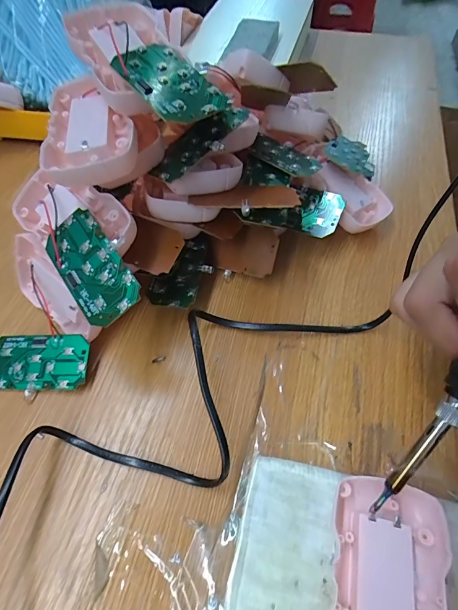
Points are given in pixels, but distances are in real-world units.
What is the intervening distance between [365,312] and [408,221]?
0.373 feet

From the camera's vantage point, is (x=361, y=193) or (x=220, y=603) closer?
(x=220, y=603)

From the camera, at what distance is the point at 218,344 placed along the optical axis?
0.26 meters

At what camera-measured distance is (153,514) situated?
0.20 meters

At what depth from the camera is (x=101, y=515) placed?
0.649ft

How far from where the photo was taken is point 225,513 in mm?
195

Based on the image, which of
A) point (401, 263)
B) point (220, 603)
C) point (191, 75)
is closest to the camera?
point (220, 603)

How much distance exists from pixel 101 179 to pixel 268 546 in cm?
22.0

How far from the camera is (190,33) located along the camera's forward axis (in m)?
0.46

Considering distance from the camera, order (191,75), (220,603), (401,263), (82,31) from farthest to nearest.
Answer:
(401,263)
(82,31)
(191,75)
(220,603)

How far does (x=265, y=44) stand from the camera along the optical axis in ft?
1.36

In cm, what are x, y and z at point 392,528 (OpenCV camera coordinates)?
(8.1, 11.2, 17.4)

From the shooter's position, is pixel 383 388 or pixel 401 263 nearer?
pixel 383 388

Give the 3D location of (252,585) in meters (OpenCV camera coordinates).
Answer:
(0.012, 0.140, 0.175)

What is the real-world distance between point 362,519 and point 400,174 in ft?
1.05

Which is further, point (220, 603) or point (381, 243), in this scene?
point (381, 243)

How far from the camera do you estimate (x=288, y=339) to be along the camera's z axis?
0.26 metres

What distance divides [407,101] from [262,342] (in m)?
0.36

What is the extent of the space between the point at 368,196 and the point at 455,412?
0.672 feet

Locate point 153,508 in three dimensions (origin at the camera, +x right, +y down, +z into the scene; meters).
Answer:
(-0.043, 0.116, 0.199)

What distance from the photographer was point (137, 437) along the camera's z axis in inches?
8.69

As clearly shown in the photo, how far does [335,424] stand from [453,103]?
2385mm

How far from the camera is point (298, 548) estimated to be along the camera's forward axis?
0.18 metres
